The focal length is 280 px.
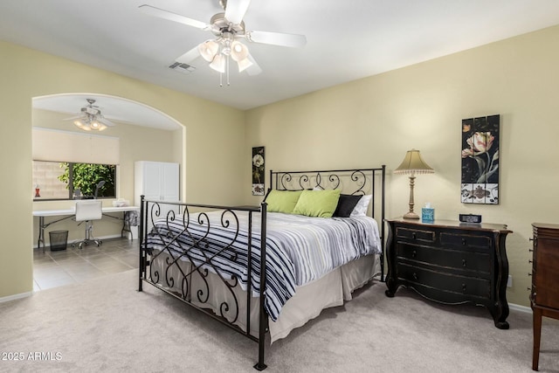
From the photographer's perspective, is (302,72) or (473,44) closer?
(473,44)

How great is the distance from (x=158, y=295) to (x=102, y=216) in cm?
399

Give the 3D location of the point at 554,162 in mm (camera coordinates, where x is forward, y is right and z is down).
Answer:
(2475, 2471, -212)

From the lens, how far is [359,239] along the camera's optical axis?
9.54 ft

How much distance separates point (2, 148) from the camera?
108 inches

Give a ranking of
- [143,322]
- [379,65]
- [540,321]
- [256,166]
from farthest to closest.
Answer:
[256,166] > [379,65] > [143,322] > [540,321]

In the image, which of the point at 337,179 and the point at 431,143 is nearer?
the point at 431,143

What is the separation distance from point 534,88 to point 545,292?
74.4 inches

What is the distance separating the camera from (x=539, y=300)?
181cm

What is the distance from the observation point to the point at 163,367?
176 cm

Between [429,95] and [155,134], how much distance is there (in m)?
6.00

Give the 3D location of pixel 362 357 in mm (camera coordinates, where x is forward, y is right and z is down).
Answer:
(1871, 567, 1164)

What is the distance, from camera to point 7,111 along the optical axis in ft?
9.10

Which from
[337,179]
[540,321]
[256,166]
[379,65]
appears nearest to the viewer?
[540,321]

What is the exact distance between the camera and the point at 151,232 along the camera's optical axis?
294 cm

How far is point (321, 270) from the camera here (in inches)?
90.7

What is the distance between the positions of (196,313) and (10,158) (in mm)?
2472

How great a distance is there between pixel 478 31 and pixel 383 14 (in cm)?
101

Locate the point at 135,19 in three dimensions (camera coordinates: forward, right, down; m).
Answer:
(2.40, -1.25, -1.46)

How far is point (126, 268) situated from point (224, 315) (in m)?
2.42

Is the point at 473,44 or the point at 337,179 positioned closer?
the point at 473,44

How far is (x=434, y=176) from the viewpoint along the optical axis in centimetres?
310

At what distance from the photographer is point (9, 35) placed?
2652mm
